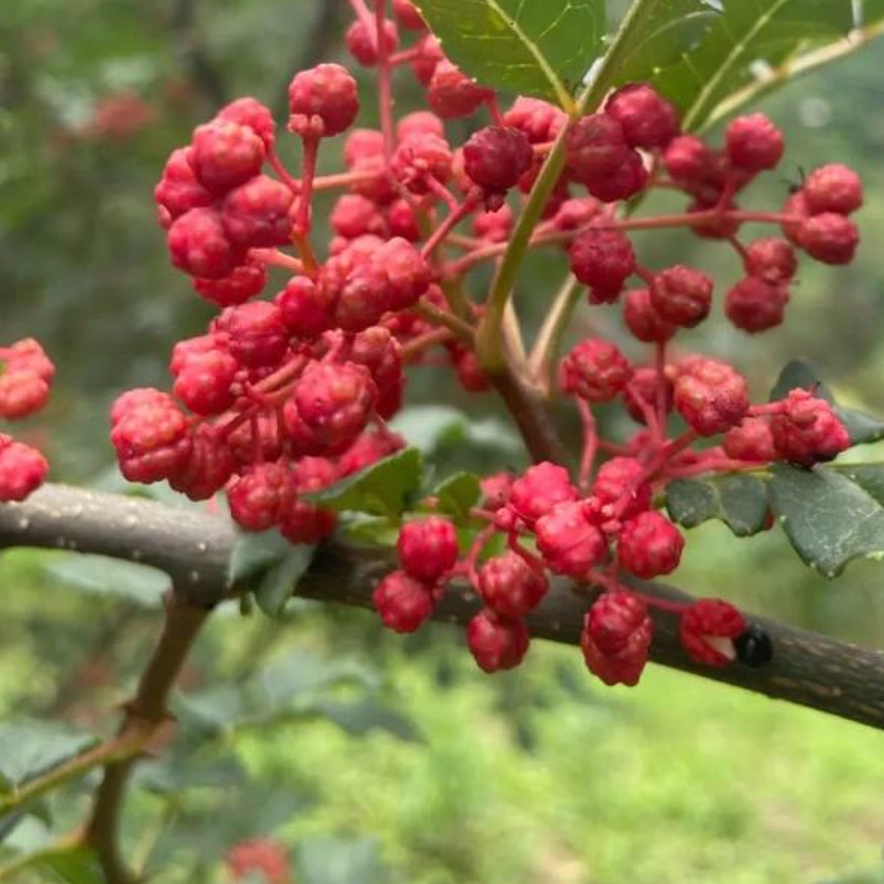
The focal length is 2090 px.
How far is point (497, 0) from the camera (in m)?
0.171
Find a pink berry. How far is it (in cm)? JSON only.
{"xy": [149, 436], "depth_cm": 18.1}
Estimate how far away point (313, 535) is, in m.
0.196
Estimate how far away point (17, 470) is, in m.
0.192
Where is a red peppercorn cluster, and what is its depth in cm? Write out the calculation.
Position in the image: (428, 306)
Endpoints: (161, 178), (810, 464)
Size in pixels = sqrt((810 - 161)**2 + (464 - 178)**2) = 709 px
True size ~ 6.3 cm
Depth = focal length * true size / size in pixels = 2090 * 6.3 / 709 = 18.6 cm
